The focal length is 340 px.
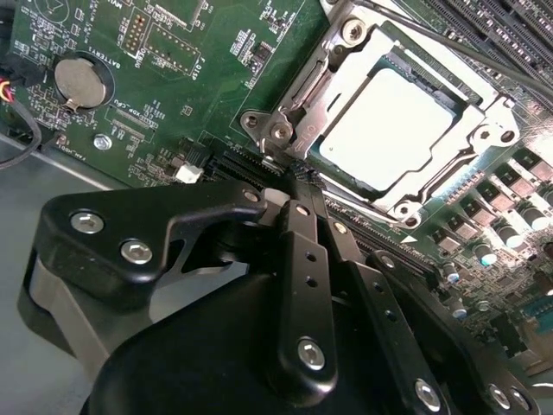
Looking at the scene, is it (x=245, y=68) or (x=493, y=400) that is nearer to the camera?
(x=493, y=400)

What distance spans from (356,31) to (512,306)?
0.621 ft

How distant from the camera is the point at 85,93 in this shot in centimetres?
13.8

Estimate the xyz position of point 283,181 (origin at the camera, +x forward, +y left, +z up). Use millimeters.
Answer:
(143, -4, 10)

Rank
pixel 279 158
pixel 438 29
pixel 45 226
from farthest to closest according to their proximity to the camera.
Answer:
1. pixel 279 158
2. pixel 438 29
3. pixel 45 226

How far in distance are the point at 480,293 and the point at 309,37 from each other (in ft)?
0.573

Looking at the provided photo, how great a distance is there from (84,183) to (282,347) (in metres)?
0.137

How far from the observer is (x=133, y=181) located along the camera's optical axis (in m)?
0.168

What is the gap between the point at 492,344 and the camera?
0.215 m

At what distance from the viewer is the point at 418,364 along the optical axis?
0.233ft

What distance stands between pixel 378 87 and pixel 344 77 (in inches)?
0.52

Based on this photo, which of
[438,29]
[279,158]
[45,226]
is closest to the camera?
[45,226]

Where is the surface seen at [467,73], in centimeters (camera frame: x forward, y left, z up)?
(13.0, -7.4, 5.1)

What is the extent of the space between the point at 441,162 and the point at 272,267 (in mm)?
96

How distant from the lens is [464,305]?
20.8 centimetres

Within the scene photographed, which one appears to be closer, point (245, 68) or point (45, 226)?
point (45, 226)

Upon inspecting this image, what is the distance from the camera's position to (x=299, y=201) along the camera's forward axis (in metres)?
0.123

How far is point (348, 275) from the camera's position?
0.098 meters

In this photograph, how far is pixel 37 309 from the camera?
7.7 cm

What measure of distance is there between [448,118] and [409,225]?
0.059 metres

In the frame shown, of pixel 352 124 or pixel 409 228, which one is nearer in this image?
pixel 352 124

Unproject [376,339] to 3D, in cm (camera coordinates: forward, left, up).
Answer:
(7.5, -2.2, -2.9)

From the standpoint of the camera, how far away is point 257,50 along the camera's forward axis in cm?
13.0
